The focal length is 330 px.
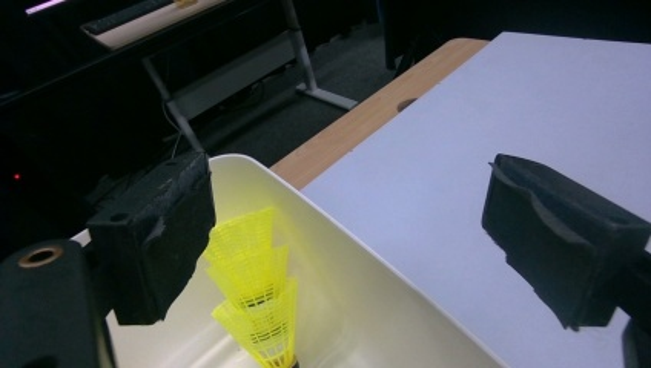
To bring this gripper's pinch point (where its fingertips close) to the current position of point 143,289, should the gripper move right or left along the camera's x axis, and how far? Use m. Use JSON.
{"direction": "left", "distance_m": 0.043}

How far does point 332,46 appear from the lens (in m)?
2.50

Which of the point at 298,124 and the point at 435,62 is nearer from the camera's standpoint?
the point at 435,62

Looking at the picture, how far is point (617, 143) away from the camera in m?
0.36

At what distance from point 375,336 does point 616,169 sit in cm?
30.3

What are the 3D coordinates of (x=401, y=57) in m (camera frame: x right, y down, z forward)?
(0.370, -0.619, 1.618)

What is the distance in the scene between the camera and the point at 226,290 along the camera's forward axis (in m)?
0.25

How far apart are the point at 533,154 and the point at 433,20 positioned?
43.53 inches

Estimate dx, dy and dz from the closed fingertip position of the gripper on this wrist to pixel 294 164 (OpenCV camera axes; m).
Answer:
(-0.051, -0.024, 0.382)

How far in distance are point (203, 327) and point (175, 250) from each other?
0.25m

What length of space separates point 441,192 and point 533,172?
0.967ft

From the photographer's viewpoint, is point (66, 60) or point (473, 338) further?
point (66, 60)

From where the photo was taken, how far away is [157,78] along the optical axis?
4.647ft

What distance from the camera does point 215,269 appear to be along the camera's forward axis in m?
0.25

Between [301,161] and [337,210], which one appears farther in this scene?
[301,161]

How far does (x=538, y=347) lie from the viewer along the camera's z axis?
0.24 meters

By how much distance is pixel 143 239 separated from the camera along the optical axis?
6.9 cm

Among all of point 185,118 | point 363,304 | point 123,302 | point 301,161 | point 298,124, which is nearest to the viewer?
point 123,302

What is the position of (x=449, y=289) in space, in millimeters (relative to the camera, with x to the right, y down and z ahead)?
(107, 91, 287)

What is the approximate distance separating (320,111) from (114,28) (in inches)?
40.02

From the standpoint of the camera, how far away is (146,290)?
0.07m

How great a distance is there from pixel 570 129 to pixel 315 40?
7.392 ft

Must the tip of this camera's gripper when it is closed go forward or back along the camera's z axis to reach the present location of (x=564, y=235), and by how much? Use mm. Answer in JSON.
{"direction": "back", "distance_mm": 39}

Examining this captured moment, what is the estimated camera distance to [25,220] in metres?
1.07

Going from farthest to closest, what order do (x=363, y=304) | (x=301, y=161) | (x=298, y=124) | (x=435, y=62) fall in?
(x=298, y=124), (x=435, y=62), (x=301, y=161), (x=363, y=304)

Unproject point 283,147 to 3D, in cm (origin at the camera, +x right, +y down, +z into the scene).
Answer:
(-21.4, -18.5, 169.1)

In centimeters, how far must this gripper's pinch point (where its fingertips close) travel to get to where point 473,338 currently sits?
8.0
